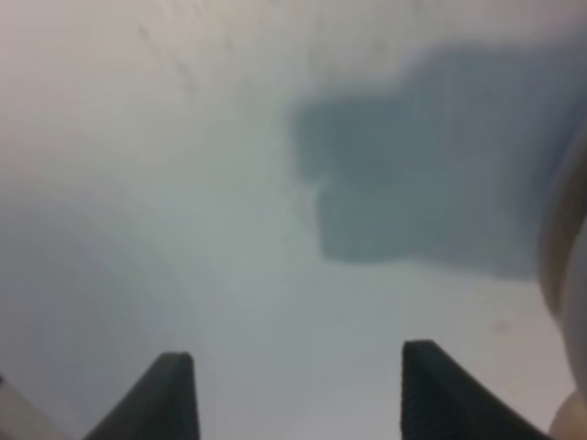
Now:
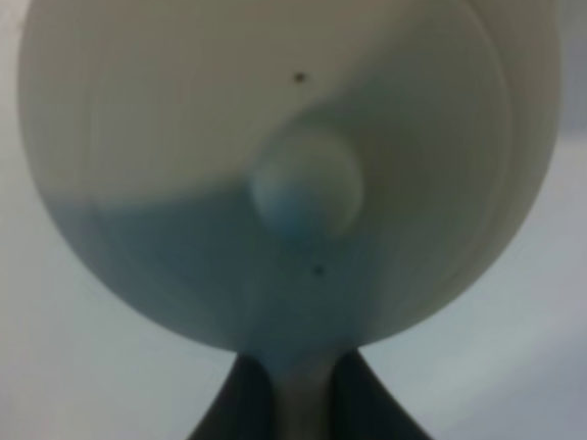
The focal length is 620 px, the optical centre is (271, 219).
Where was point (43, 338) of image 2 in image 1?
[282, 388]
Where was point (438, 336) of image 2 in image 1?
out of view
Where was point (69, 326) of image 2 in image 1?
[317, 388]
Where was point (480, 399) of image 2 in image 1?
out of view
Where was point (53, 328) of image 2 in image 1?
[299, 383]
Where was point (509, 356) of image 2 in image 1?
out of view
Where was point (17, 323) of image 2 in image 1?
[267, 365]
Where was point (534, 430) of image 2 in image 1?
out of view
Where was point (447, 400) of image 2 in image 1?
out of view
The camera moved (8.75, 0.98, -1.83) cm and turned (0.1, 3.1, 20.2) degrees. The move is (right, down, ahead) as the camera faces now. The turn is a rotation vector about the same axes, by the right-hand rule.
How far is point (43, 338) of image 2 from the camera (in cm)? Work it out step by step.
Match in image 1: (282, 388)
Lens distortion: small
With the camera's turn undone = (282, 388) rotated by (-0.1, -3.1, -20.2) degrees = (307, 380)
Disparity in x = 307 − 43 = 264 px
Pixels from centre = 307 − 271 = 36 px
Depth = (focal length × move right − pixels from centre × move ahead) ÷ disparity = (620 × 8.75 − 36 × (-1.83)) ÷ 264 = (5425 − (-65.88)) ÷ 264 = 5490.88 ÷ 264 = 20.8 cm
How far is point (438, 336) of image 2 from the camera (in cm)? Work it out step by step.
Match in image 1: out of view, so can't triangulate
Depth by eye ≈ 21.5 cm
